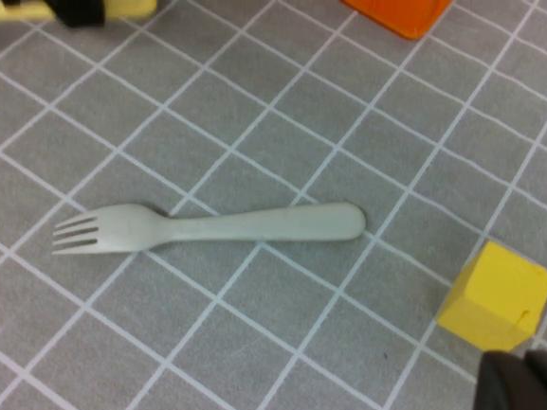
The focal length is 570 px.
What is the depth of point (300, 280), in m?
0.290
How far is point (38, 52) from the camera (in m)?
0.334
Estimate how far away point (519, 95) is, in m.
0.366
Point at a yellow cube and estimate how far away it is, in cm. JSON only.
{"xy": [497, 294], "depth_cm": 26.0}
